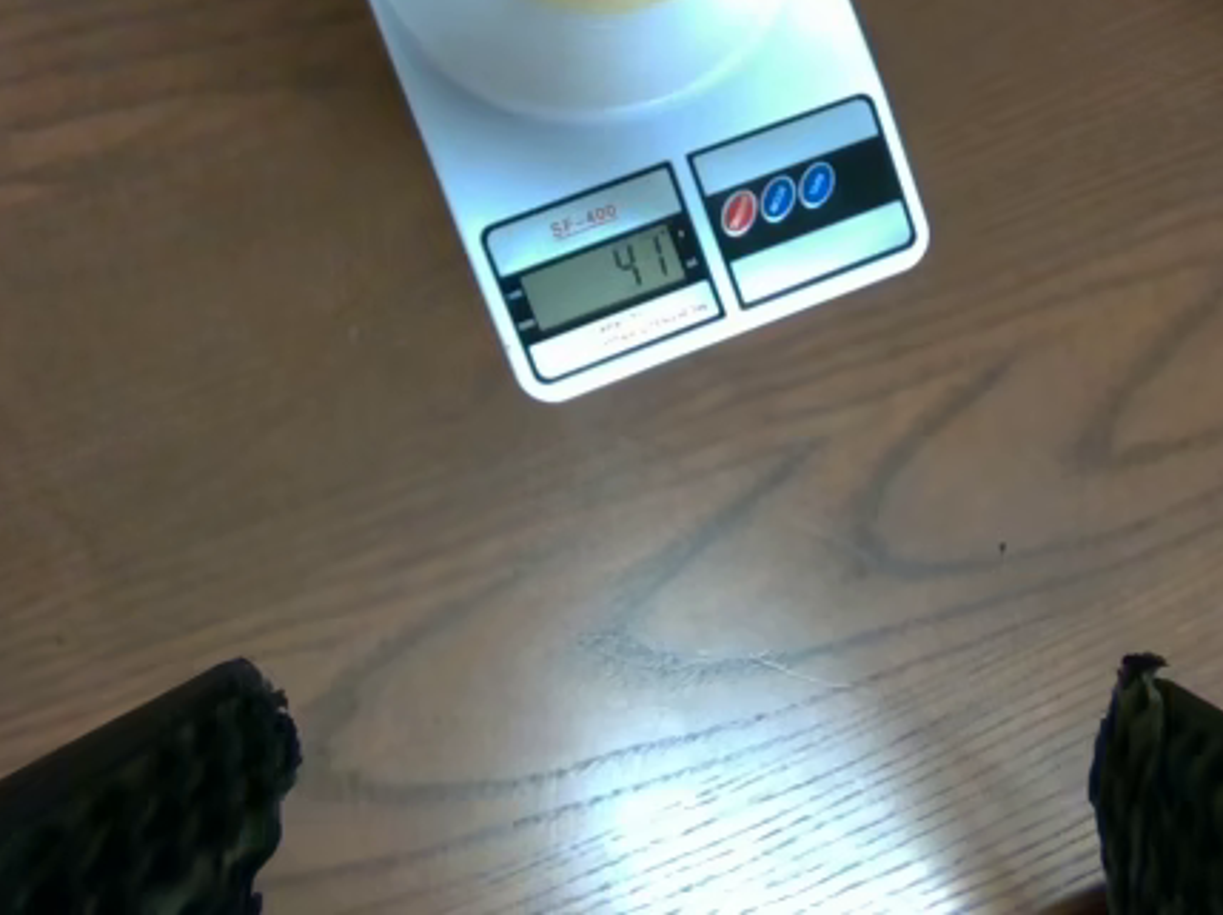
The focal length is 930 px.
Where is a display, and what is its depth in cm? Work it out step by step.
Location: (611, 275)
Endpoints: (532, 303), (677, 250)
Apparent span = sqrt((677 - 532)**2 + (303 - 250)**2) = 154 px
Actual span ~ 5.1 cm
Depth = focal length * actual span / apparent span = 930 * 5.1 / 154 = 30.8 cm
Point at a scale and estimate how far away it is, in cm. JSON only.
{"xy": [659, 135], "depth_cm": 30.8}
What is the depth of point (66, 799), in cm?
6.9
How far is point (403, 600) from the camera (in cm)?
31.8
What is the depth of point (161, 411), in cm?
31.1
